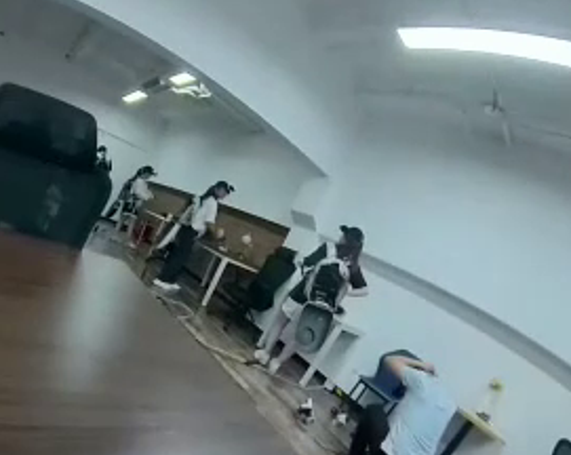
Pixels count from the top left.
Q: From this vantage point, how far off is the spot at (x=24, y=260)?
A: The spot at (x=24, y=260) sits about 0.53 meters away.
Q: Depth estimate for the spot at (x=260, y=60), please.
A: Roughly 3.10 meters.
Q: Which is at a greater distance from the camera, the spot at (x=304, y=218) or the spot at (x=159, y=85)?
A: The more distant is the spot at (x=159, y=85).
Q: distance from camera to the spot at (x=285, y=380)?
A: Approximately 2.79 meters.
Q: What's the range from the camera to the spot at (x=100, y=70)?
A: 4.90 meters from the camera.
